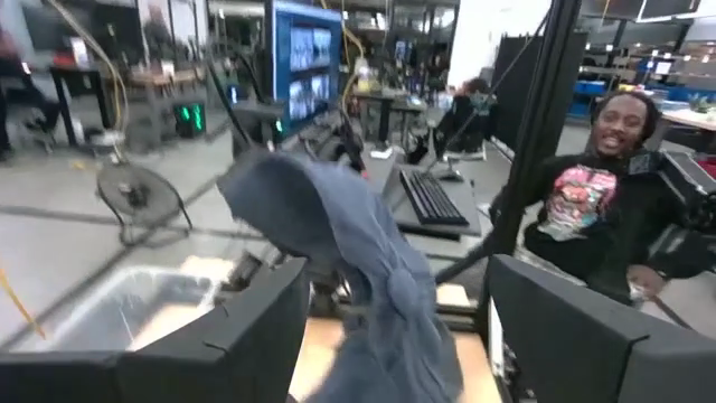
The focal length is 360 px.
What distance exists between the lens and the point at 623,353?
5.7 centimetres

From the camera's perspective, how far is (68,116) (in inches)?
163.54

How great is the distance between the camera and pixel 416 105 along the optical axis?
11.728 ft

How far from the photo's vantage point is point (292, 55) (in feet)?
3.770

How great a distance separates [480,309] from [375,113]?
3.021 meters

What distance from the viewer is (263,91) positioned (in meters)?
1.107

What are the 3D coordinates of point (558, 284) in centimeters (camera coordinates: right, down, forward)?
(4.4, 1.8, 8.1)

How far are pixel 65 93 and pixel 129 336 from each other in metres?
4.723

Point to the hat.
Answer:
(337, 241)

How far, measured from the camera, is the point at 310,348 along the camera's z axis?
74.5cm

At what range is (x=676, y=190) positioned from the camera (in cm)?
57.6

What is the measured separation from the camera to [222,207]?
10.887ft

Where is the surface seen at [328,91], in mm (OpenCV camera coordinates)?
(-141, -491, 1561)

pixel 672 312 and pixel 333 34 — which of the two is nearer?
pixel 333 34

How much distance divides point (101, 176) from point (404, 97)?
8.787ft

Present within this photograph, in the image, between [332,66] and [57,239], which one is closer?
[332,66]

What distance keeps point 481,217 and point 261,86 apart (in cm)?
85.5

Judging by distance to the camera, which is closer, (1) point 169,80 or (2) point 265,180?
(2) point 265,180
